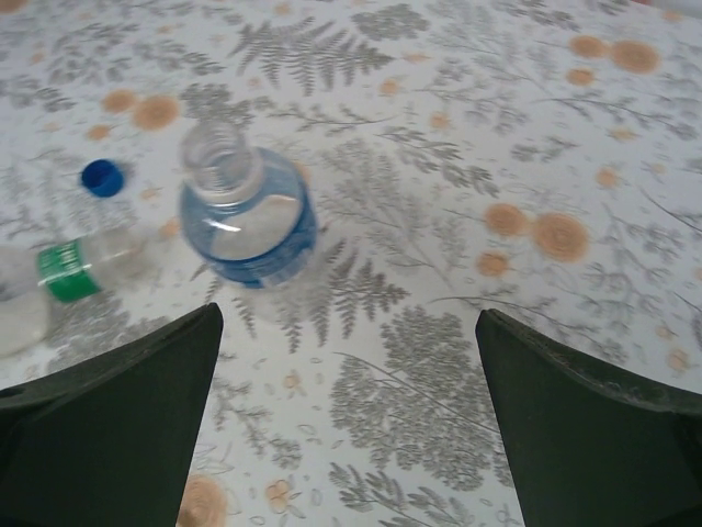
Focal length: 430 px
how far away is the spot at pixel x=42, y=323 from the camera in this shot
Roughly 313 millimeters from the viewpoint.
What's the front-to-back distance from the wider bottle at x=55, y=280 to the blue cap at x=104, y=177, relative to the camera?
Approximately 77 millimeters.
Report the depth value at the spot at pixel x=512, y=466.
I'd say 116 millimeters.
Between the spot at pixel x=450, y=371 and the spot at pixel x=100, y=460, which is further from where the shot was taken?
Probably the spot at pixel x=450, y=371.
